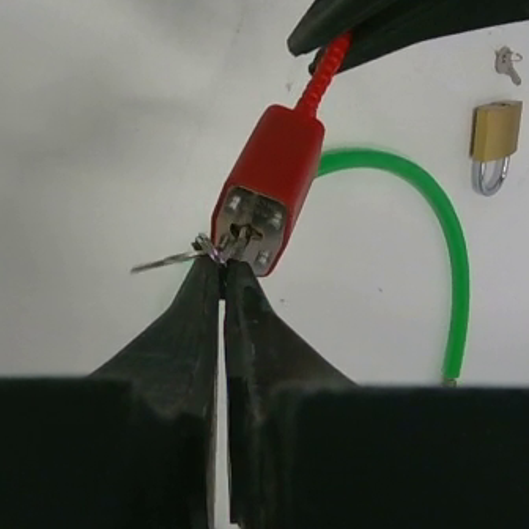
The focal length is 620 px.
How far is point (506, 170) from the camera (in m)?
0.483
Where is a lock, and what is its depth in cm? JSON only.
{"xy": [495, 120], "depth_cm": 44.7}
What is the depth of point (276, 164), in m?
0.144
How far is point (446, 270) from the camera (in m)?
0.482
